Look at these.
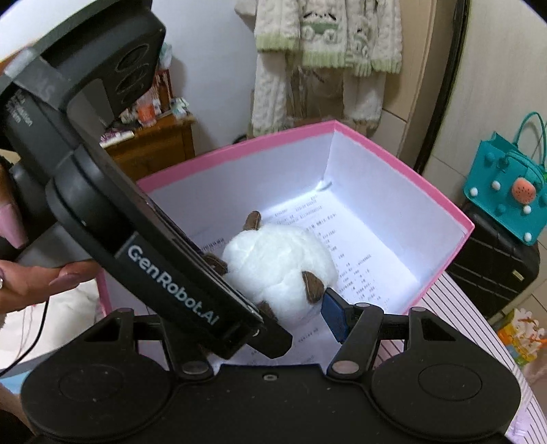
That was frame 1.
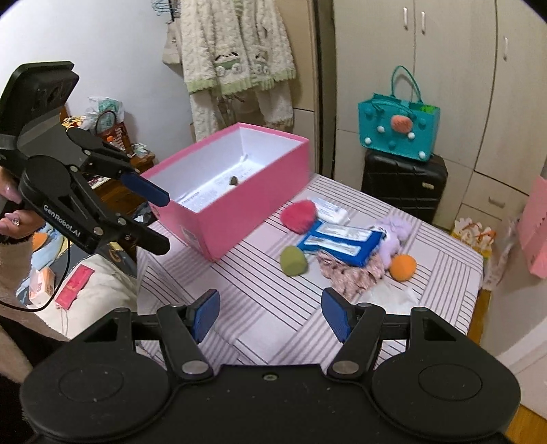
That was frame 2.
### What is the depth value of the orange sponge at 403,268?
Approx. 33.2 centimetres

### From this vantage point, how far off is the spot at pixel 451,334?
Approx. 6.6 centimetres

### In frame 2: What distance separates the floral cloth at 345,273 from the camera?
Approx. 33.1 centimetres

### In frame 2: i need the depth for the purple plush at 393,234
Approx. 36.9 centimetres

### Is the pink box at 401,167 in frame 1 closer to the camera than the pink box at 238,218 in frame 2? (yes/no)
Yes

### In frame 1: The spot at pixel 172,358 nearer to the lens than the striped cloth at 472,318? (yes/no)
Yes

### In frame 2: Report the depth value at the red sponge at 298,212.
Approx. 42.6 centimetres

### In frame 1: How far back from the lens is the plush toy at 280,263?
Approx. 13.9 centimetres

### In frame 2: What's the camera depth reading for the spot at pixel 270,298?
Approx. 35.3 centimetres

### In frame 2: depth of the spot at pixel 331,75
Approx. 96.8 centimetres

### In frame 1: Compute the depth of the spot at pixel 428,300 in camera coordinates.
Approx. 24.6 centimetres

